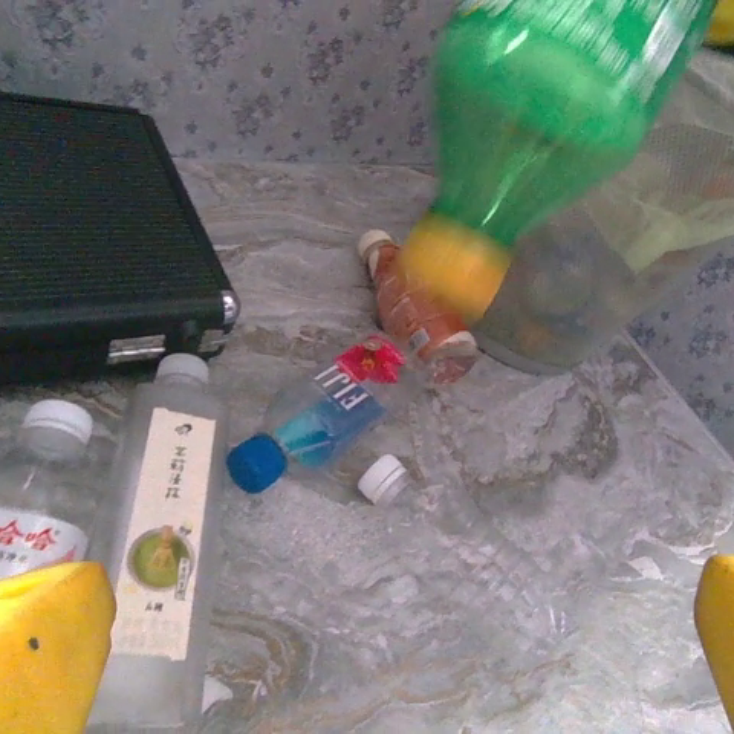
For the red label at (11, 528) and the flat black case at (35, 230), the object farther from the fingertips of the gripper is the flat black case.
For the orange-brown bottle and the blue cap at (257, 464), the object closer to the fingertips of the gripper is the blue cap.
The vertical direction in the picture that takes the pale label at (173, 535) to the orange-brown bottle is up.
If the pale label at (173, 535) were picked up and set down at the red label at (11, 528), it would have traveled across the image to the left.
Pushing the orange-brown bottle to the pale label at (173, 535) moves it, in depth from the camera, closer
